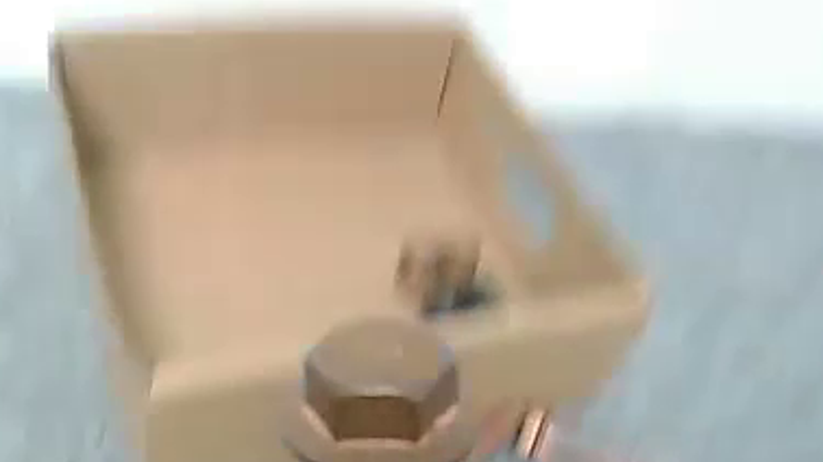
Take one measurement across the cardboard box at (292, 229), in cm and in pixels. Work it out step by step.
Physical span ≈ 19.9 cm
Opposite edges: (98, 270), (565, 172)
Apparent span = √((565 - 98)² + (270 - 172)²) = 477 px
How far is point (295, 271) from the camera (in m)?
0.432
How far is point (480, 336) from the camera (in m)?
0.342
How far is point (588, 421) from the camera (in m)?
0.419
